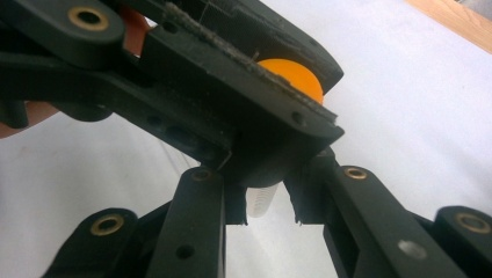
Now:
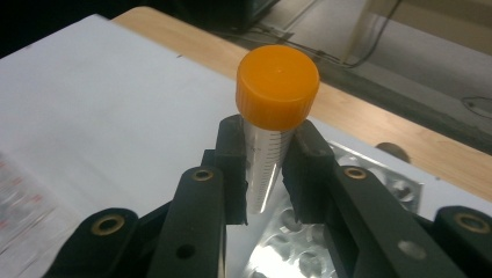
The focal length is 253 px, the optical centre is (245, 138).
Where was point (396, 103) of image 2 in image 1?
out of view
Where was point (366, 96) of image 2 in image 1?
out of view
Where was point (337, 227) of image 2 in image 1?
on the gripper
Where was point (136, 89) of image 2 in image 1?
[340, 17]
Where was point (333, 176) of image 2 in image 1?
on the gripper
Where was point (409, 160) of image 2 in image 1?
out of view
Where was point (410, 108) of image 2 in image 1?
out of view
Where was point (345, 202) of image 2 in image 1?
on the gripper
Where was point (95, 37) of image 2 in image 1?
out of view
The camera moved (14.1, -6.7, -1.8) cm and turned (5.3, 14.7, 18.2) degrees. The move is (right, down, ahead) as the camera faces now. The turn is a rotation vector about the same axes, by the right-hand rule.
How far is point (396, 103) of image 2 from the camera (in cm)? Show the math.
Match in image 1: out of view, so can't triangulate
Estimated depth: about 141.7 cm
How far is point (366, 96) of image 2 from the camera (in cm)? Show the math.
Match in image 1: out of view, so can't triangulate
Estimated depth: about 142.3 cm
